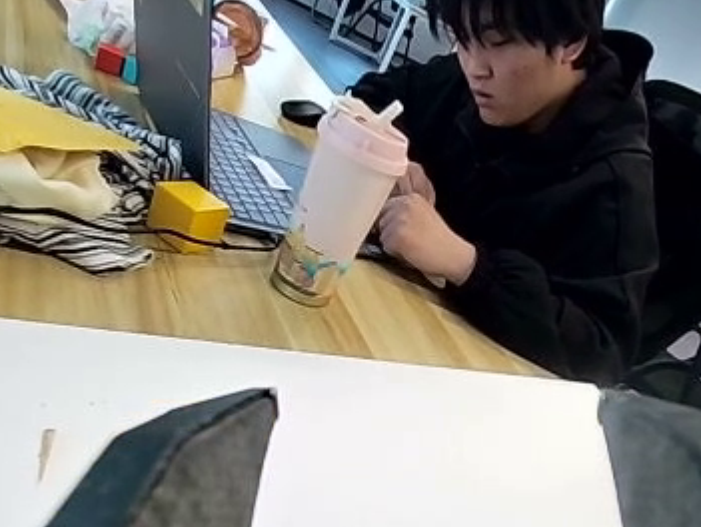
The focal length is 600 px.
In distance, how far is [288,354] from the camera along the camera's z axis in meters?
0.453

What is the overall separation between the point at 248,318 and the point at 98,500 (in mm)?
433

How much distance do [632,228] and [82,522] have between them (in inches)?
30.27

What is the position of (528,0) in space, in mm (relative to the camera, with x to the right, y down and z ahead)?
(197, -284, 691)

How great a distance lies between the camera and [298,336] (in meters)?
0.503

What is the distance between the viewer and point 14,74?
0.598 metres

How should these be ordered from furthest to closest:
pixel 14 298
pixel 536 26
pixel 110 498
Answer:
pixel 536 26 → pixel 14 298 → pixel 110 498

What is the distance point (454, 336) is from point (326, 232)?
0.181m

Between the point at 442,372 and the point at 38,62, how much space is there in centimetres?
50.6

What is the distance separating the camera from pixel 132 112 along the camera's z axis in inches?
27.33

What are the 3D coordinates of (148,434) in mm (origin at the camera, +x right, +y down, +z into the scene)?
(-24, 20, 73)

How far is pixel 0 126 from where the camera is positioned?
429 mm

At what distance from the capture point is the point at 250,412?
8.8 centimetres

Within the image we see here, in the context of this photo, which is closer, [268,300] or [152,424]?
[152,424]

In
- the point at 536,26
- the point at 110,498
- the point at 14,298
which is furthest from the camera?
the point at 536,26

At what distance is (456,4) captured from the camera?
722 mm

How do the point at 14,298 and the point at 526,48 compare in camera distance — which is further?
the point at 526,48

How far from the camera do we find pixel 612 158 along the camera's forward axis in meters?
0.741

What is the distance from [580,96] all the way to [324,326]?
46.7 cm

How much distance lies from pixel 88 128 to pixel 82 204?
6.3 centimetres

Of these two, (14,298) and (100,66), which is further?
(100,66)

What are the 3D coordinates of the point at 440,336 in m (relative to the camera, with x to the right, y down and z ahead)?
(0.091, 0.074, 0.604)

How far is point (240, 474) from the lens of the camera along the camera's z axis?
8.5cm
